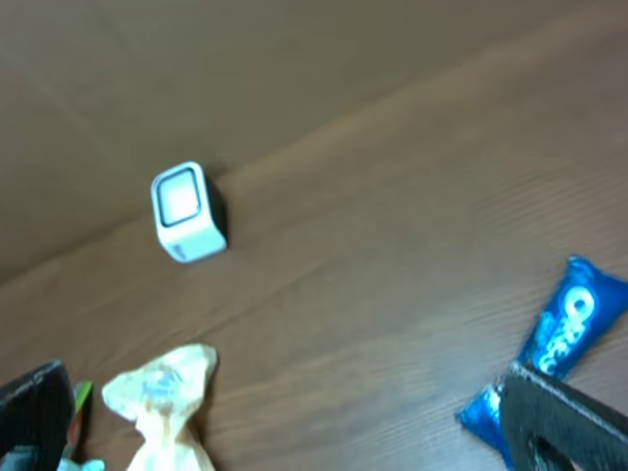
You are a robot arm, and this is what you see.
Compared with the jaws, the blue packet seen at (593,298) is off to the right.
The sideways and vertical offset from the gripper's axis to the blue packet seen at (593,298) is 26.4 cm right and 14.4 cm down.
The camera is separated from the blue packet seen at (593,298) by 37.8 cm.
